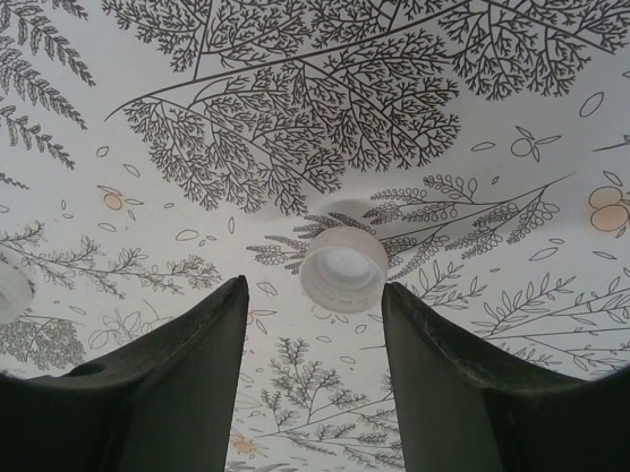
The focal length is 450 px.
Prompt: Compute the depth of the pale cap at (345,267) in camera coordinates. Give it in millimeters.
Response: 161 mm

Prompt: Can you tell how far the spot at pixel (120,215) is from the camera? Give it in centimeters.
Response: 17.9 cm

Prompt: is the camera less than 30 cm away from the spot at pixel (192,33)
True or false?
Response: true

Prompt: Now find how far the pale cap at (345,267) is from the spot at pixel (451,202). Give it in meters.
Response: 0.044 m

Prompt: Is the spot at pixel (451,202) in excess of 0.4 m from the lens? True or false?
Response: false

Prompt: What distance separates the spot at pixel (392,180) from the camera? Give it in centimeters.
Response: 14.4 cm

